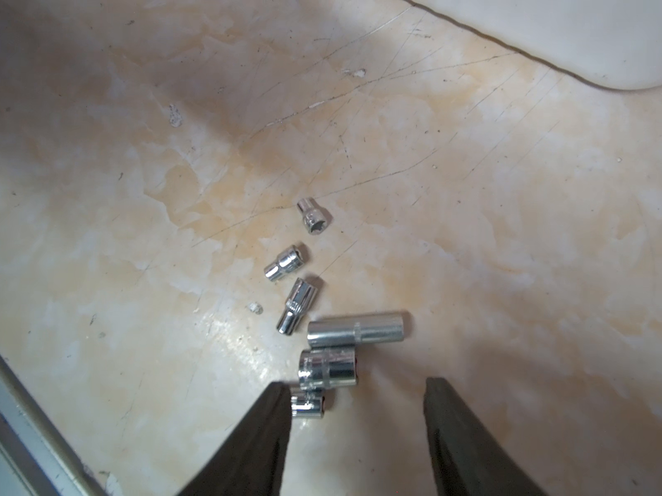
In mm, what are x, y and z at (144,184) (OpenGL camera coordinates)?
(-112, 36, -178)

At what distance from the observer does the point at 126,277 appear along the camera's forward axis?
167mm

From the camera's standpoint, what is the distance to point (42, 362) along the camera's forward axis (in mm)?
164

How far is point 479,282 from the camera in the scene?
0.136 metres

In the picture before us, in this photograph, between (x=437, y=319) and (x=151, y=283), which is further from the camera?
(x=151, y=283)

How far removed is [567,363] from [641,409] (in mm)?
34

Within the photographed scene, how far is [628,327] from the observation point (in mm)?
122

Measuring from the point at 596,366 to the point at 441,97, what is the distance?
153mm

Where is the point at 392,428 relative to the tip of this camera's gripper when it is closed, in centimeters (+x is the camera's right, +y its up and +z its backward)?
(2.1, -3.0, -3.4)

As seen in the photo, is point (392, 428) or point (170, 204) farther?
point (170, 204)

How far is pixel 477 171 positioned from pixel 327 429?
147mm

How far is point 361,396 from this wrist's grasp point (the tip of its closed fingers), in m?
0.044

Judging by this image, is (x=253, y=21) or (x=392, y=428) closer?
(x=392, y=428)

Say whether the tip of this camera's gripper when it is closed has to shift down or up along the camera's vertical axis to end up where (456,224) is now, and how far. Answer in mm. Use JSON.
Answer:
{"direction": "up", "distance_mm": 61}

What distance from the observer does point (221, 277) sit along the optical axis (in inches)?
6.24

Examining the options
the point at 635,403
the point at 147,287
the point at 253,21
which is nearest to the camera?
the point at 635,403

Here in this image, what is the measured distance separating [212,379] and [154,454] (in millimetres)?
41

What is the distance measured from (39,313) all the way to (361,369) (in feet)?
0.599

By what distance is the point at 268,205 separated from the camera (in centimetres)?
16.3

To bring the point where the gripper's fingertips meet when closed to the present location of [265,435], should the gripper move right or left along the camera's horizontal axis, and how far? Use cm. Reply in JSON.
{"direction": "left", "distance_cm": 2.5}

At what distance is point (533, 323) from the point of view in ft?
0.422

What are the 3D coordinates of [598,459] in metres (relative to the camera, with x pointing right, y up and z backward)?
(0.118, -0.087, -0.114)

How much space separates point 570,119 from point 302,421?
8.19 inches

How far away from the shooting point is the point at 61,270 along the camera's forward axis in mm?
174

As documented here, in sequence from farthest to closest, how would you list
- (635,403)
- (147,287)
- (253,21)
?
(253,21)
(147,287)
(635,403)

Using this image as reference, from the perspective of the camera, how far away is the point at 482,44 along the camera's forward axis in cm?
16.2

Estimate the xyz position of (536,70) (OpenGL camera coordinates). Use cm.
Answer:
(12.2, 9.8, -15.3)
